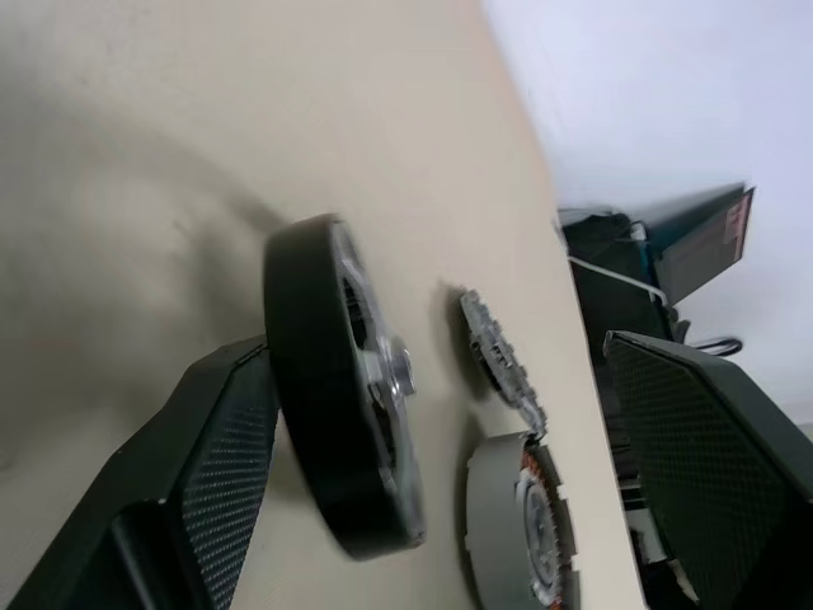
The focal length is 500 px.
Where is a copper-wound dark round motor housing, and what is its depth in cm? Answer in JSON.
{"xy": [343, 374], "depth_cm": 8.6}
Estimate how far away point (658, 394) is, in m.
0.08
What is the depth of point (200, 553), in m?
0.06
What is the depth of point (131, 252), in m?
0.10
